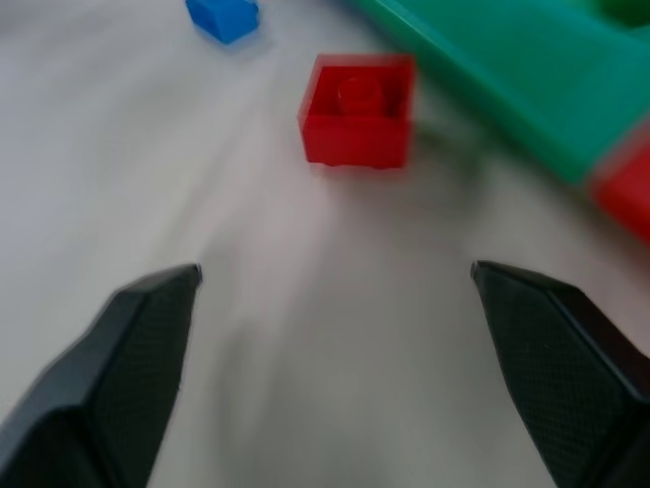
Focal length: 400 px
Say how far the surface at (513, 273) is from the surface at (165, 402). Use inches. 3 inches
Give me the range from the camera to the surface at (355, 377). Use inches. 4 inches
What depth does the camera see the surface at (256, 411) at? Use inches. 4 inches
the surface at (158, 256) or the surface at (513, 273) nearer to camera the surface at (513, 273)
